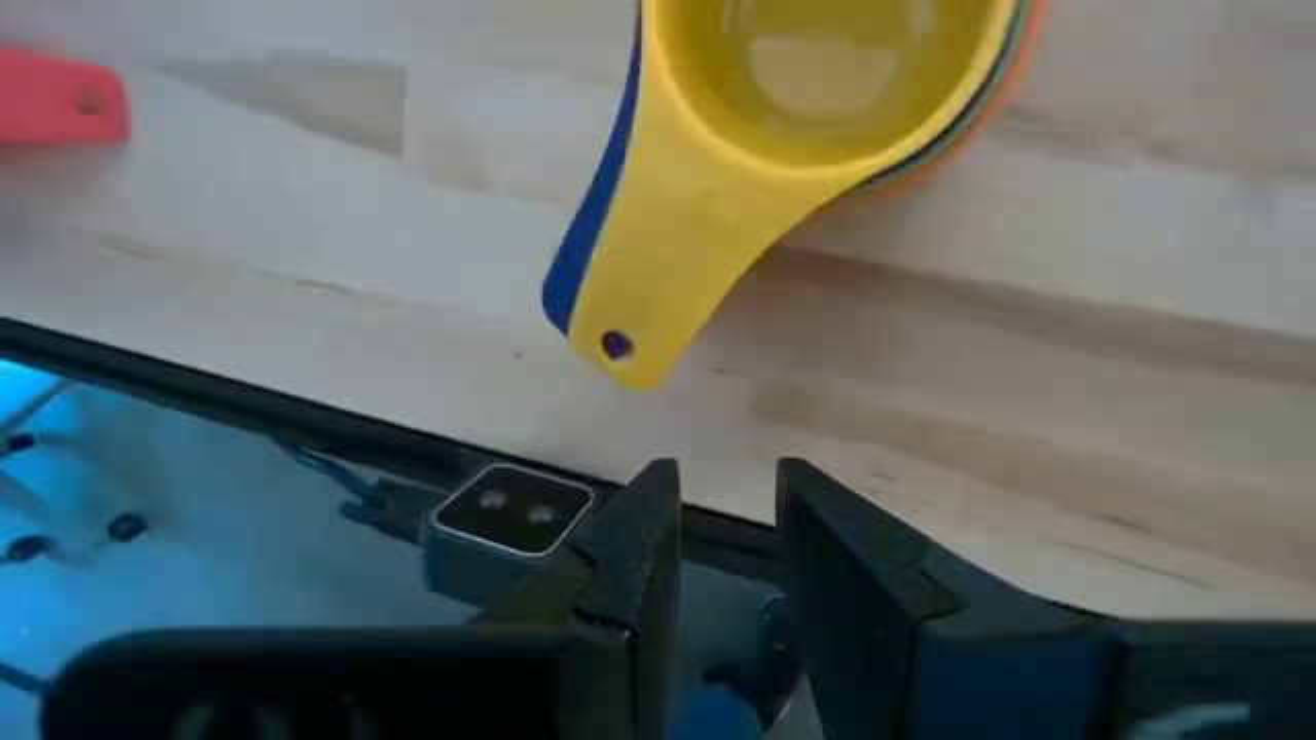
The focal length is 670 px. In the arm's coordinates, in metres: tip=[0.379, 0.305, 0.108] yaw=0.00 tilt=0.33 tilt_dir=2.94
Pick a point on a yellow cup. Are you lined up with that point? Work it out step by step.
Yellow cup: pixel (802, 126)
Spot straight below the gripper: (818, 331)
Error right in the image ≈ -0.003 m
Error up in the image ≈ 0.059 m
Image right, in the arm's axes = (cos(yaw), sin(yaw)) = (cos(0.00), sin(0.00)) = (1.000, 0.000)
Image up, in the arm's axes = (-sin(yaw), cos(yaw)) = (0.000, 1.000)
Move = error right × image right + error up × image up = -0.003 × (1.000, 0.000) + 0.059 × (0.000, 1.000) = (-0.003, 0.059) m
Goal = tip + move = (0.379, 0.305) + (-0.003, 0.059) = (0.376, 0.364) m
Distance to move = √((-0.003)² + 0.059²) = 0.059 m
Lined up (within 0.02 m)? 0.059 ≥ 0.02, so no
